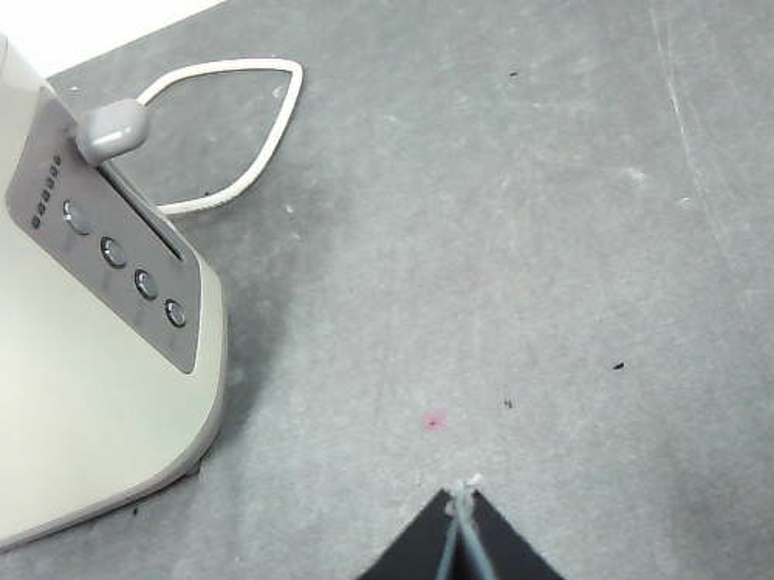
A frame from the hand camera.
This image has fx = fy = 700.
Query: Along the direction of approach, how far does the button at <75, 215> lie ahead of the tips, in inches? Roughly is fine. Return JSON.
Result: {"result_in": 6}
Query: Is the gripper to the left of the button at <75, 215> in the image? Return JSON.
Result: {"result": false}
